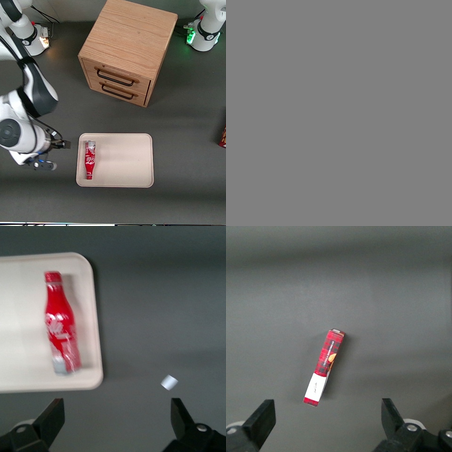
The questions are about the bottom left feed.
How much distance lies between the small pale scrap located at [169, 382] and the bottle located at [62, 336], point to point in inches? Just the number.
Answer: 9.5
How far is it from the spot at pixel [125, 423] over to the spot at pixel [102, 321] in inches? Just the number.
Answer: 9.4
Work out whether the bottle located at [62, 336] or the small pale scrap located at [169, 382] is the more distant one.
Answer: small pale scrap
